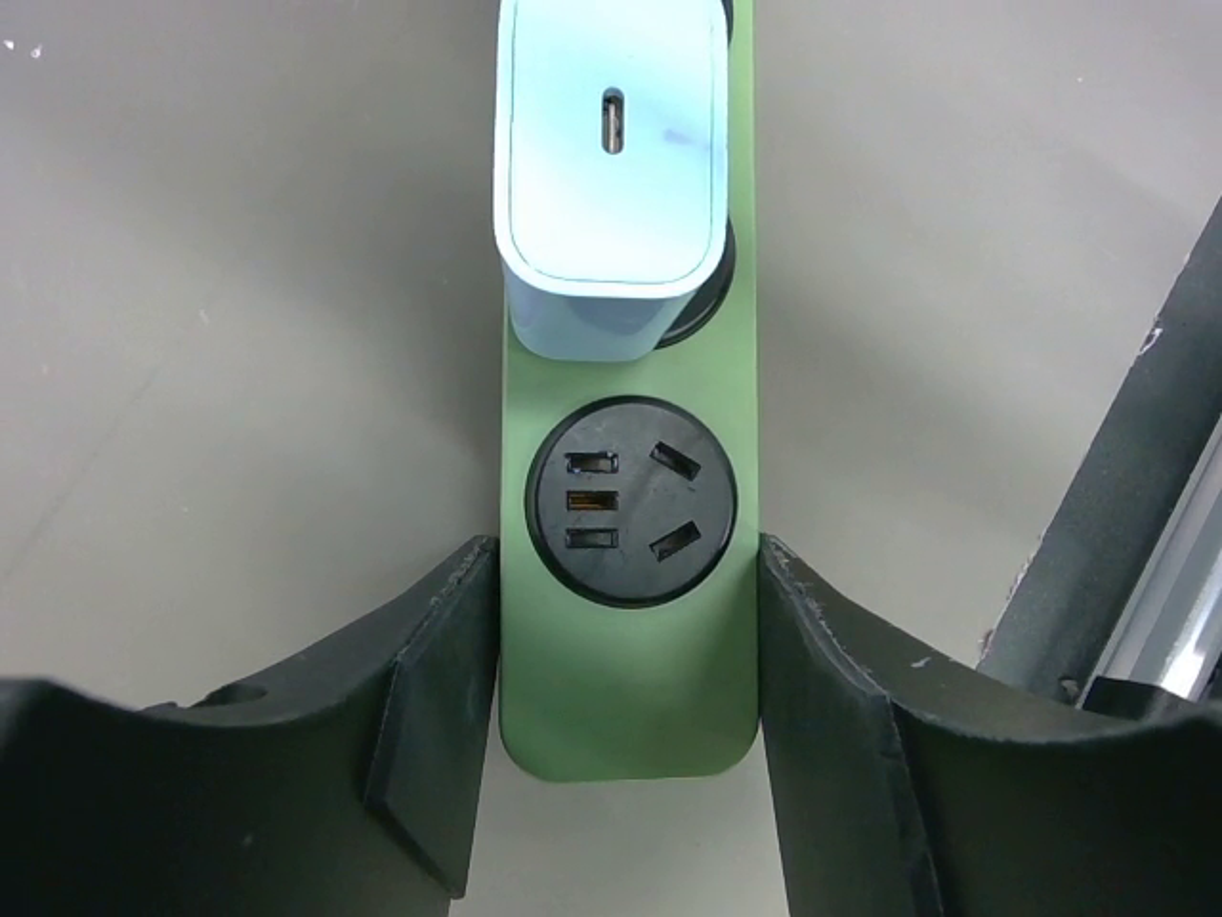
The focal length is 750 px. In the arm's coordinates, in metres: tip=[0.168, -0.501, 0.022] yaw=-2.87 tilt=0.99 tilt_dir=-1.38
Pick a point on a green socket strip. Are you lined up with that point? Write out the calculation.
Green socket strip: at (613, 692)
Going straight down, the gripper lands at: (625, 555)
Error right in the picture ≈ -0.004 m
Error up in the picture ≈ -0.023 m
Picture right, in the arm's axes = (cos(yaw), sin(yaw)) = (cos(-2.87), sin(-2.87)) = (-0.963, -0.268)
Picture up, in the arm's axes = (-sin(yaw), cos(yaw)) = (0.268, -0.963)
Move = error right · picture right + error up · picture up = -0.004 · (-0.963, -0.268) + (-0.023) · (0.268, -0.963) = (-0.002, 0.023) m
Goal = tip + move = (0.168, -0.501) + (-0.002, 0.023) = (0.166, -0.478) m
Length of the move = √((-0.002)² + 0.023²) = 0.023 m
Lined up (within 0.02 m)? 0.023 ≥ 0.02, so no
